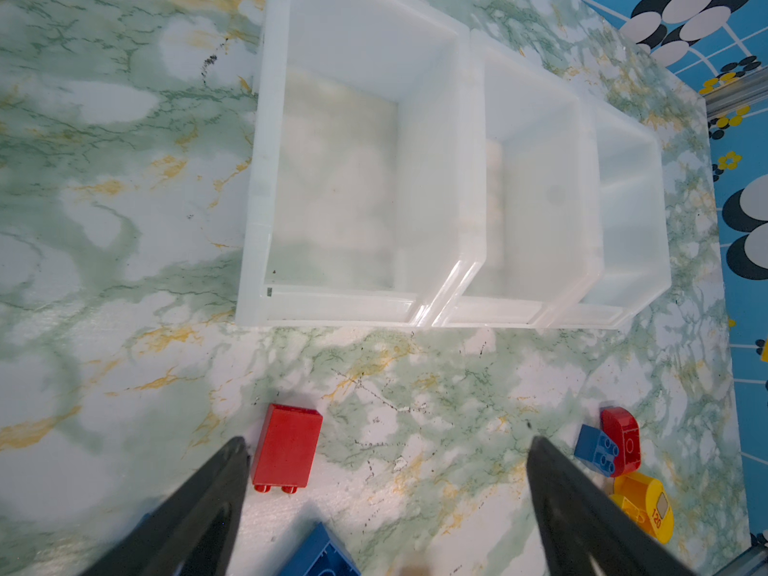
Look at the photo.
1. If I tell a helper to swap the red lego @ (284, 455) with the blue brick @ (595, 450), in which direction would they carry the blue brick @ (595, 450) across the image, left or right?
left
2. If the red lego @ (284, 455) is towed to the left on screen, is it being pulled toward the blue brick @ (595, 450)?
no
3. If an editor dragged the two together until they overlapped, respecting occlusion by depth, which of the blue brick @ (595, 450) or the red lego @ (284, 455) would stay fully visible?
the red lego
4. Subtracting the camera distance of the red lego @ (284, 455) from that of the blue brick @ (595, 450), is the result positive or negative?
positive
